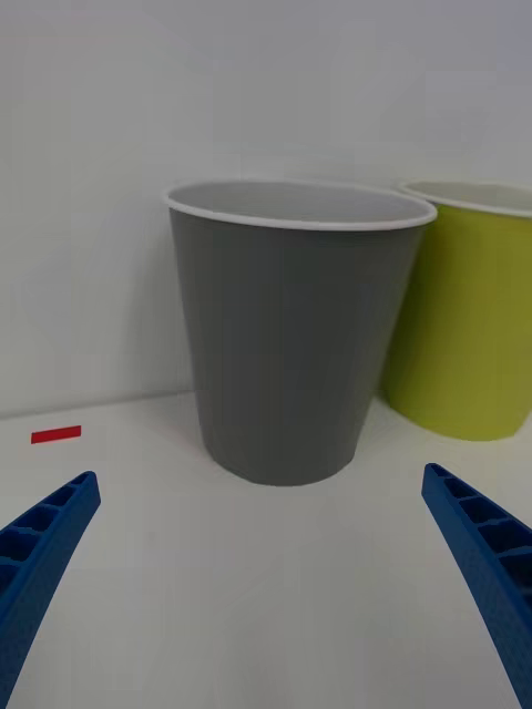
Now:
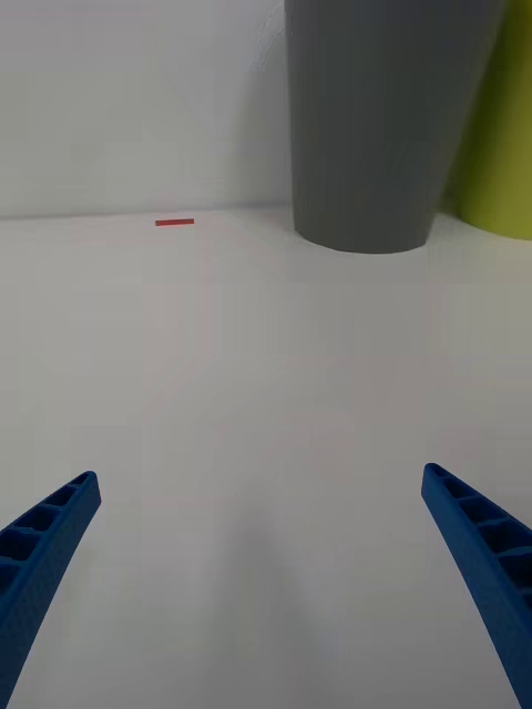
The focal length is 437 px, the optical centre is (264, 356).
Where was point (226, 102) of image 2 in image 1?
[116, 296]
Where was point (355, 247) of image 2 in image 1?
[272, 481]
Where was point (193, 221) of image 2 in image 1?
[79, 430]
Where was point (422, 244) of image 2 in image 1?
[352, 458]
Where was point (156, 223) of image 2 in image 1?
[33, 437]
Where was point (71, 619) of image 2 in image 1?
out of view
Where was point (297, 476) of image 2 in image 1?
out of view
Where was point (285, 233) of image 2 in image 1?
[191, 448]
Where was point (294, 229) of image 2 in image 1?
[201, 443]
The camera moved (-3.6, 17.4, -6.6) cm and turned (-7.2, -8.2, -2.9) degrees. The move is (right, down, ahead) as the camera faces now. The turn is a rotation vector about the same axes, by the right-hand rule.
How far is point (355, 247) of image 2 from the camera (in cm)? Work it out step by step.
Same point in image 1: (272, 481)
Lens distortion: small
With the camera's turn undone = (272, 481) rotated by (7.2, 8.2, 2.9) degrees = (329, 426)
Disparity in y = 426 - 247 = 179 px
Pixels from centre = 426 - 356 = 70 px
Depth = (focal length * move down - pixels from centre * move ahead) / disparity = (437 * 17.4 - 70 * (-6.6)) / 179 = (7603.8 - (-462)) / 179 = 8065.8 / 179 = 45.1 cm
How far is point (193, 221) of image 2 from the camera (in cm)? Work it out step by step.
Same point in image 1: (79, 430)
Lens distortion: small
With the camera's turn undone = (79, 430) rotated by (7.2, 8.2, 2.9) degrees = (149, 365)
Disparity in y = 365 - 221 = 144 px
Pixels from centre = 365 - 356 = 9 px
Depth = (focal length * move down - pixels from centre * move ahead) / disparity = (437 * 17.4 - 9 * (-6.6)) / 144 = (7603.8 - (-59.4)) / 144 = 7663.2 / 144 = 53.2 cm
